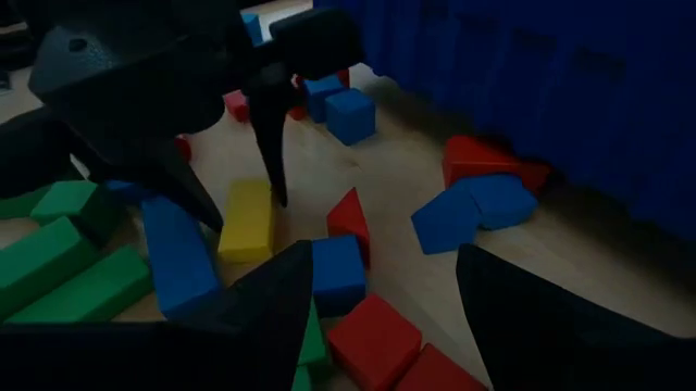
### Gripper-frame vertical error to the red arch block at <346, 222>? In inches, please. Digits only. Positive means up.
-1.0

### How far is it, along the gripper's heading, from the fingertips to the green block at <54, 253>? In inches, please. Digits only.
2.6

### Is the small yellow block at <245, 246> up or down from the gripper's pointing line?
down

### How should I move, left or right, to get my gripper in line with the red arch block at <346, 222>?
left

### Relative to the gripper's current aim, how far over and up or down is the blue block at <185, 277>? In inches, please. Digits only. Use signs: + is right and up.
[-3.9, -2.0]

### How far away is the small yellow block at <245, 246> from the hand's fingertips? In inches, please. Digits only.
4.6

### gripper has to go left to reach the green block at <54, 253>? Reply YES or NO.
YES

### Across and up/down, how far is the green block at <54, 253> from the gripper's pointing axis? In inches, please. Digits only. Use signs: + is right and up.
[-6.5, -1.4]

